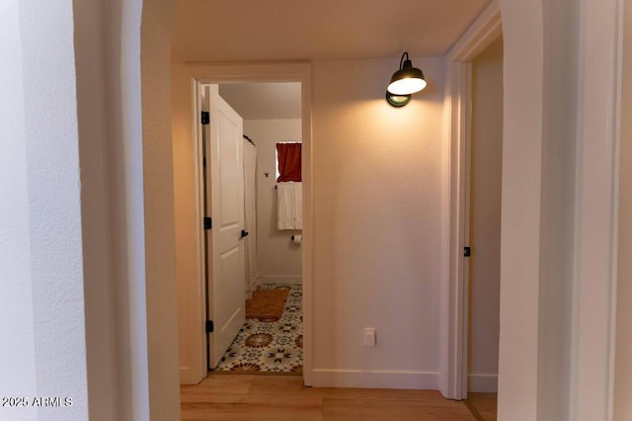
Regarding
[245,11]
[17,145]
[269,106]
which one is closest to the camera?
[17,145]

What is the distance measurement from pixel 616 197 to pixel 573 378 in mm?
363

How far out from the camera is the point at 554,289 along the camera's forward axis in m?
0.51

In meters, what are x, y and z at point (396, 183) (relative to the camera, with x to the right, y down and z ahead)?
(0.54, -0.18, 1.71)

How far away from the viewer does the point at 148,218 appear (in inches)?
24.0

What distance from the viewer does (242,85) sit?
255 centimetres

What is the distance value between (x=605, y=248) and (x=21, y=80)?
3.92ft

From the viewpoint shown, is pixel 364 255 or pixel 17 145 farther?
pixel 364 255

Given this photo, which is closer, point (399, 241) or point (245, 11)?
point (245, 11)

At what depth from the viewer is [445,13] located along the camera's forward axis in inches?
49.0

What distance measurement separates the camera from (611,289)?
449 millimetres

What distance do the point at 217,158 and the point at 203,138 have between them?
167 mm

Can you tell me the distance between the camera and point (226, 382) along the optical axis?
70.5 inches

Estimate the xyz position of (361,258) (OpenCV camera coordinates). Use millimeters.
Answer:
(315, 329, 1734)

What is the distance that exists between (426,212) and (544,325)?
1245mm

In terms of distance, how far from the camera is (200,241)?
1.79 m

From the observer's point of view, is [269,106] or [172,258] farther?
[269,106]

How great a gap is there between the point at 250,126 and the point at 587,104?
3.77 m

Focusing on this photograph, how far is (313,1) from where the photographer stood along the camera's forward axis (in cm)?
116

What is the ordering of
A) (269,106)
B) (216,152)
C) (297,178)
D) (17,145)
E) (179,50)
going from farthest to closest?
(297,178) > (269,106) > (216,152) > (179,50) > (17,145)

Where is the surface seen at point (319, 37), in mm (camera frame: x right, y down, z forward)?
(20, -984, 1435)

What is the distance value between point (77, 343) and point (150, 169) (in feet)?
1.33

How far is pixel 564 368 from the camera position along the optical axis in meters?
0.51
